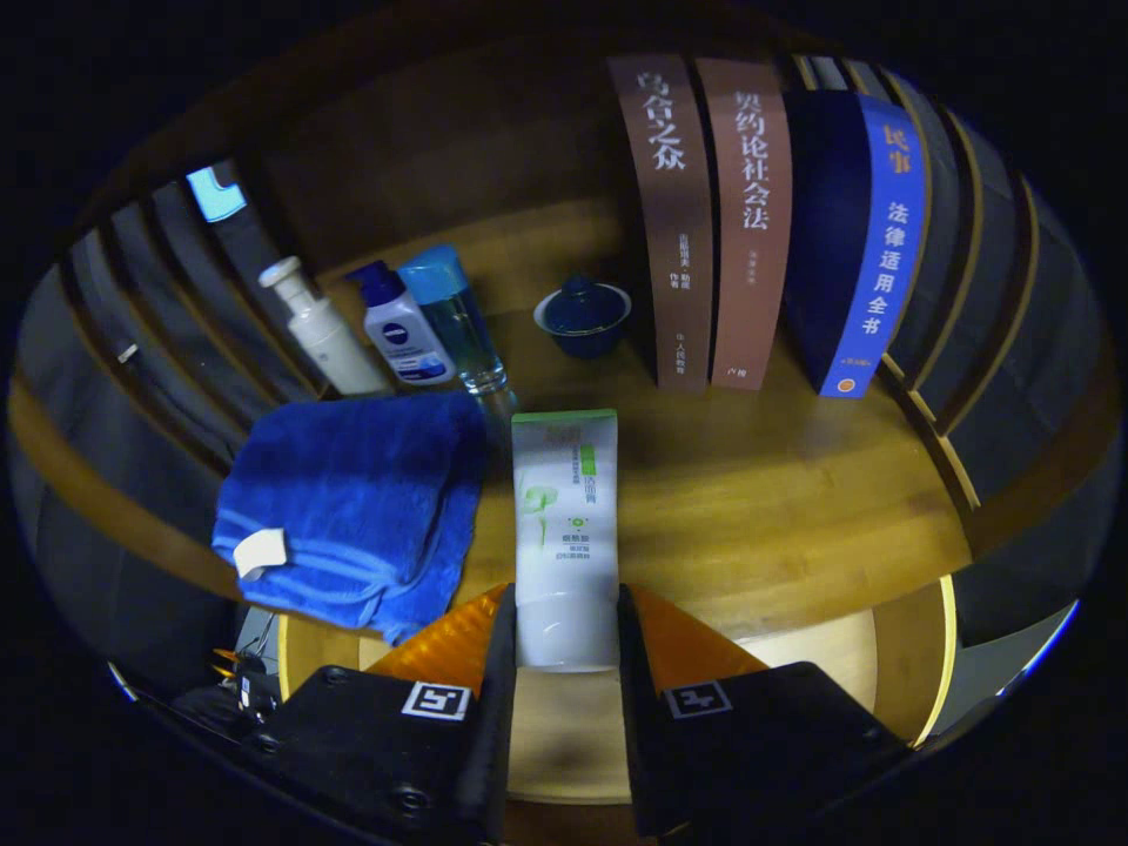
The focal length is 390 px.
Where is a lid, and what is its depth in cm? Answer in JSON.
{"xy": [582, 315], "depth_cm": 28.0}
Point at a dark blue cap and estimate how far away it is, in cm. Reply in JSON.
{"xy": [378, 286], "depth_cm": 24.3}
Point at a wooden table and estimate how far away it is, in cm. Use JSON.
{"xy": [785, 504], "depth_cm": 20.3}
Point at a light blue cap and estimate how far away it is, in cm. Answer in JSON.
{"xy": [438, 276], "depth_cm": 21.1}
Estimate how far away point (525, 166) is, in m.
0.241
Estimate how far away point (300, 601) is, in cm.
17.8
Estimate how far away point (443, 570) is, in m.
0.197
